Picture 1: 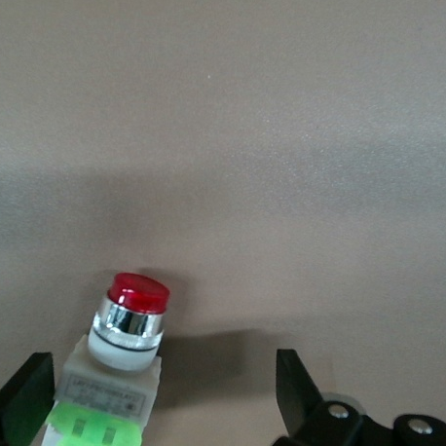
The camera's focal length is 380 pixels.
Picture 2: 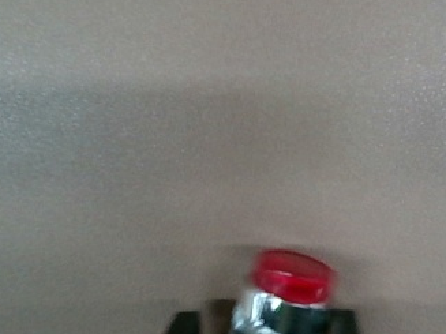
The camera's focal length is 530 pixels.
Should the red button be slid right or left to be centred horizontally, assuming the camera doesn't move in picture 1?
right
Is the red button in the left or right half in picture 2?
right
